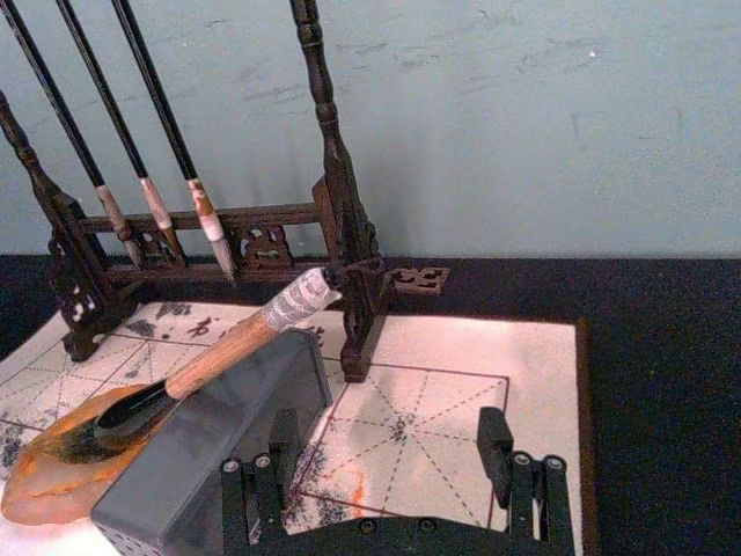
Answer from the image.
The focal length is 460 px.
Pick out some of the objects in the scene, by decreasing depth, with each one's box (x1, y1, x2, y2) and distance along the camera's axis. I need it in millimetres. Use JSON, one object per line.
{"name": "dark wooden brush rack", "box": [0, 0, 447, 381], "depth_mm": 394}
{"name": "black calligraphy brush", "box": [112, 0, 235, 283], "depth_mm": 309}
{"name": "wooden handled brush", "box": [2, 268, 340, 525], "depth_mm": 262}
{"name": "white calligraphy grid mat", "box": [0, 302, 581, 555], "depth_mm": 258}
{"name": "gray rectangular box", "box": [91, 330, 331, 556], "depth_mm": 183}

